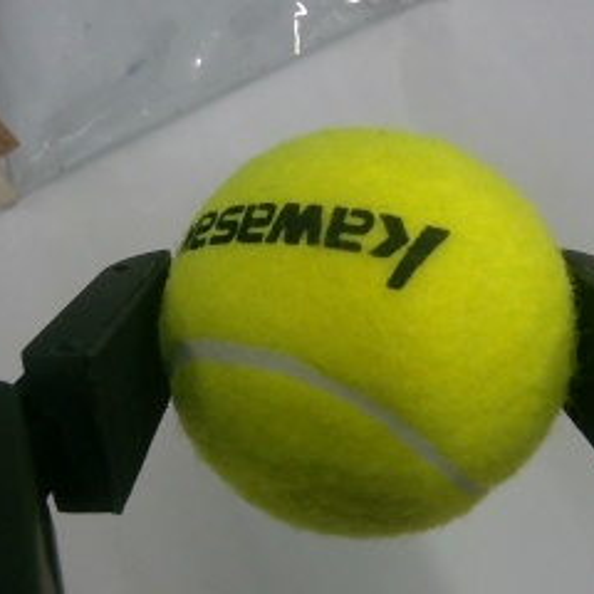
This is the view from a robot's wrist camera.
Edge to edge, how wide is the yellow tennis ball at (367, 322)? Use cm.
6.1 cm
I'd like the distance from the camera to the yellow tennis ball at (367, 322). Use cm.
6.6 cm
